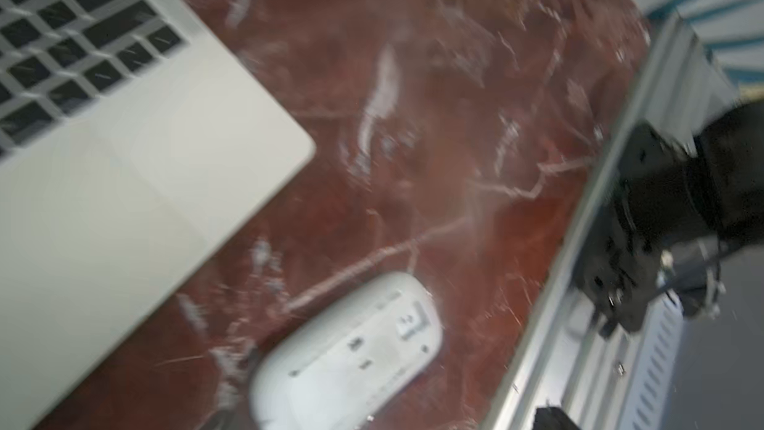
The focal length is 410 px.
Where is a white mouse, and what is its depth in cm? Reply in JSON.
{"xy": [343, 365], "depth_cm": 21.2}
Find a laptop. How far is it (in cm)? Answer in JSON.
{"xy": [42, 141], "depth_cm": 19.8}
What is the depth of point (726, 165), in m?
0.274
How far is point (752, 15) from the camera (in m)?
0.497
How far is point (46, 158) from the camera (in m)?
0.197
